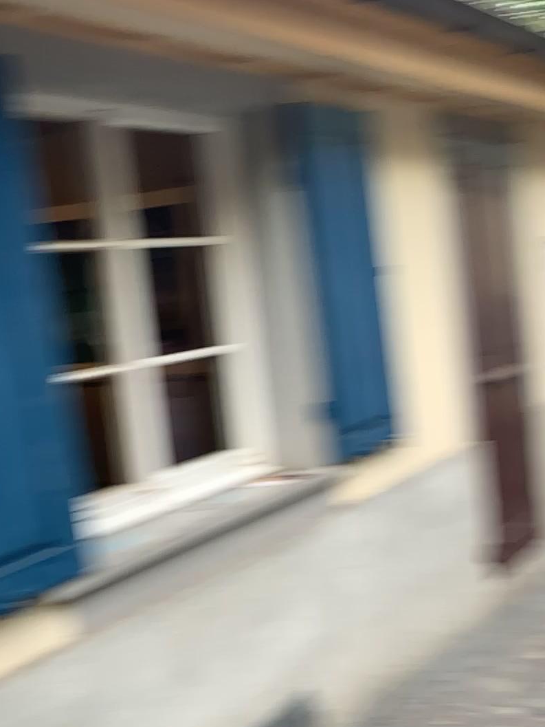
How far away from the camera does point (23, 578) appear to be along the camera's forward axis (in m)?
2.62

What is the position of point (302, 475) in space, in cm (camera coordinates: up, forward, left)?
(-39, 388, -11)

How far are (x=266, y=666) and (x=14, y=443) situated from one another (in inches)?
53.1

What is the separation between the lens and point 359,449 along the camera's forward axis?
4143mm

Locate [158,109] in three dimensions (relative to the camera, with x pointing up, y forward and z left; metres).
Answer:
(0.78, 3.46, 0.35)

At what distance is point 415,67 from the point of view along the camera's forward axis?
423cm

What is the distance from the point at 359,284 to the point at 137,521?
144 cm

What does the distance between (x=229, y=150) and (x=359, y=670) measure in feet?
6.43

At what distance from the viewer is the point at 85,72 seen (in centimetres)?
305

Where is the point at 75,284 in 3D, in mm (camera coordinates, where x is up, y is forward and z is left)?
(235, 3378, 587)

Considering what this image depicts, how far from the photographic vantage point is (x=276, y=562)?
3626 mm

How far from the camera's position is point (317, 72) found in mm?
3967

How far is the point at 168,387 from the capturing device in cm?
368

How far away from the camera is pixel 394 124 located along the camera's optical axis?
4.76 m

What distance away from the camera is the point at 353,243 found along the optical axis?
420cm
